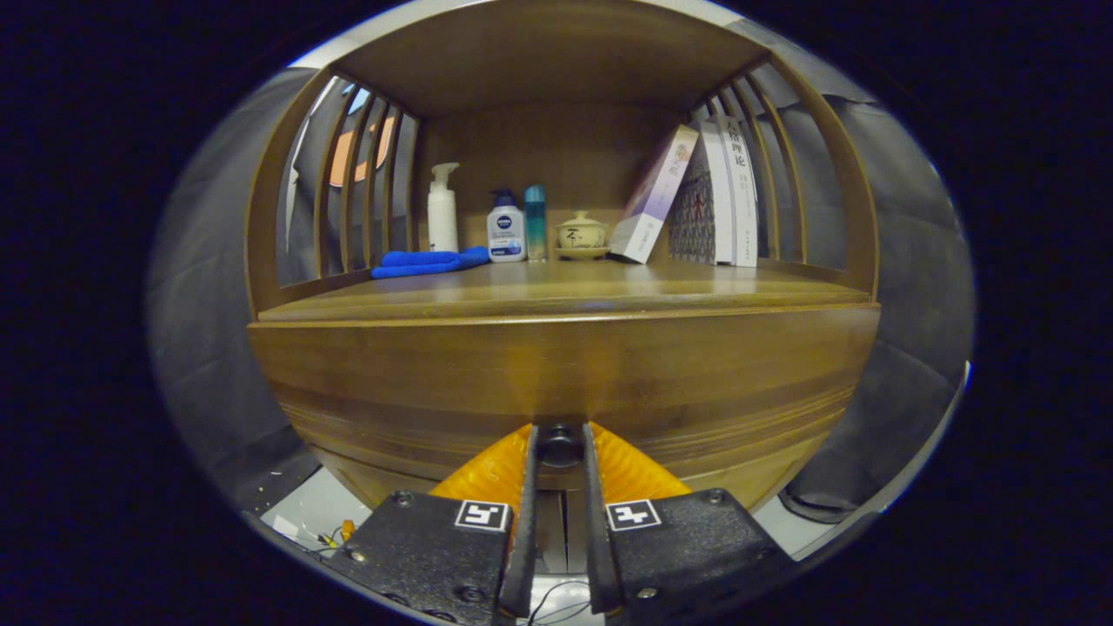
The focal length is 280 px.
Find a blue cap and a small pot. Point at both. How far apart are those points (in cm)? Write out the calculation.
Blue cap: at (504, 196), depth ≈ 41.5 cm
Small pot: at (581, 231), depth ≈ 38.5 cm
Gap across the image ≈ 15.0 cm
Depth gap = 41.5 − 38.5 = 3.0 cm
Distance = √(gap across the image² + depth gap²) = √(15.0² + 3.0²) = 15.3 cm
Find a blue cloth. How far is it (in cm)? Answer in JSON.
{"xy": [403, 263], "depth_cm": 32.6}
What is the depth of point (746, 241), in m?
0.298
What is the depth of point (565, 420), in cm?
13.8
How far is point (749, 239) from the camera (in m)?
0.297
